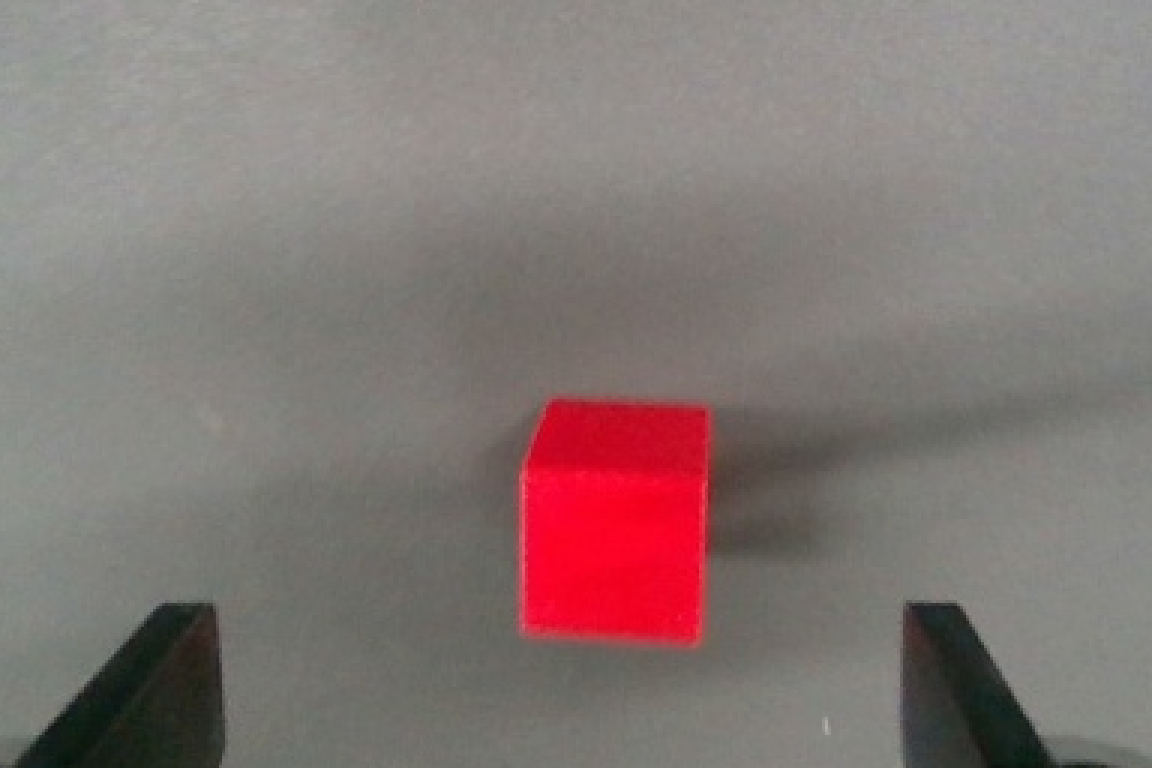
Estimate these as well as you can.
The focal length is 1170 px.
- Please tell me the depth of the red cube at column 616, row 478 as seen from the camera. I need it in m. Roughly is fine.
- approx. 0.21 meters
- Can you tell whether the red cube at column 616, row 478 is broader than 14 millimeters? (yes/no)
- yes
